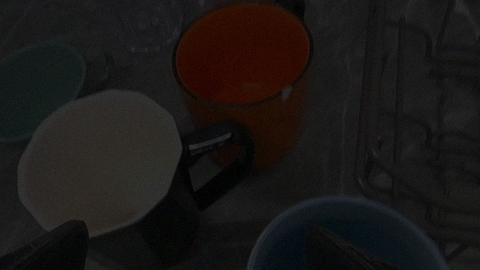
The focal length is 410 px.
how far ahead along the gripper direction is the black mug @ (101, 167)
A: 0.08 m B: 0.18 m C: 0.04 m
A
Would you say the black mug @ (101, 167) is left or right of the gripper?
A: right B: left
B
